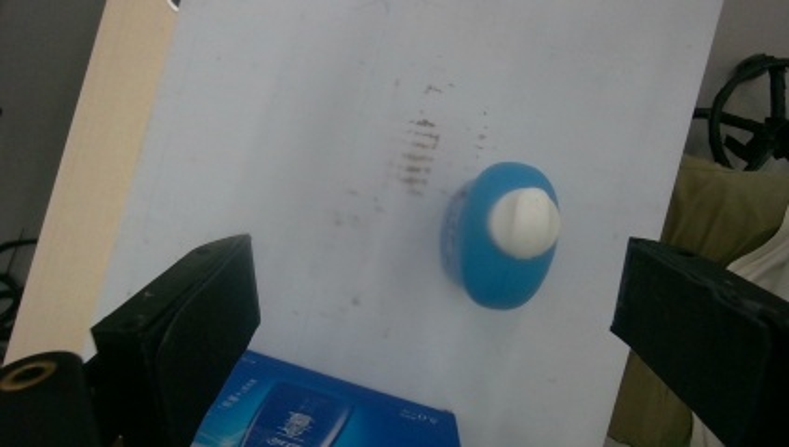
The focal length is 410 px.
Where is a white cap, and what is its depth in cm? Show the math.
Location: (523, 224)
Endpoints: (500, 247), (550, 197)
Apparent size = √((550 − 500)² + (247 − 197)²) = 71 px
Real size ≈ 3.2 cm
Distance = focal length × real size ÷ apparent size = 410 × 3.2 ÷ 71 = 18.5 cm
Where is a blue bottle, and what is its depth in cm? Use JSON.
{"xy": [499, 230], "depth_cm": 19.2}
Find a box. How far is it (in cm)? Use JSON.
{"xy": [285, 406], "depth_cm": 30.0}
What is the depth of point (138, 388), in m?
0.061
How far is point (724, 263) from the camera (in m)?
0.493
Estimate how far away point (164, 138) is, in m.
0.395
